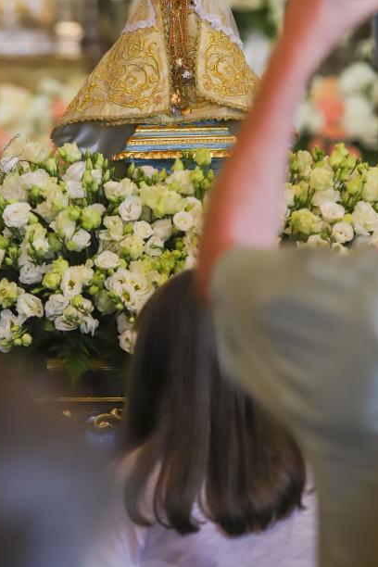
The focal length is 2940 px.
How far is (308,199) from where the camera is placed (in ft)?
18.3

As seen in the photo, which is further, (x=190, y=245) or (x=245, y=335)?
(x=190, y=245)

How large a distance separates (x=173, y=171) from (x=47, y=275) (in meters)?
0.53

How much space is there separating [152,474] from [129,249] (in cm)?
140

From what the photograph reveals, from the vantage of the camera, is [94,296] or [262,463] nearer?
[262,463]

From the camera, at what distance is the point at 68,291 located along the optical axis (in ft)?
17.1

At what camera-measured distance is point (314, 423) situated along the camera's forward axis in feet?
8.23

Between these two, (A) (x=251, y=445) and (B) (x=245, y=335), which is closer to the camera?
(B) (x=245, y=335)

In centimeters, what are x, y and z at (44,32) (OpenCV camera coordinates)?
(-62, -108, 1270)

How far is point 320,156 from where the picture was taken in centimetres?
579

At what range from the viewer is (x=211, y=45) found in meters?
7.16

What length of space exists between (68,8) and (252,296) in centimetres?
1026

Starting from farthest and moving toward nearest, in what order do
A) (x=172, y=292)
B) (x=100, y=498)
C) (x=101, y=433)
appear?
1. (x=101, y=433)
2. (x=172, y=292)
3. (x=100, y=498)

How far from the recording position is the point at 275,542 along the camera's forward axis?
409 centimetres

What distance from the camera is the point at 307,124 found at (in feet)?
40.0

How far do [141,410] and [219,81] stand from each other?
3144 millimetres

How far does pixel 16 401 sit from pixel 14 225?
346 cm

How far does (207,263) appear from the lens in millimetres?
2619

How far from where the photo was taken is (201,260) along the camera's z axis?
264cm

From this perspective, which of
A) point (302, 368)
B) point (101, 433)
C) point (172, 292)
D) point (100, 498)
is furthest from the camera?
point (101, 433)

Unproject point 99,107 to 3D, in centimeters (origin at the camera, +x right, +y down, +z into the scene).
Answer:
(-21, -42, 699)

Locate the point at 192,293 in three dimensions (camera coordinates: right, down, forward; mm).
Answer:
(4, 13, 3836)

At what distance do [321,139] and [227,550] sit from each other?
8171 millimetres
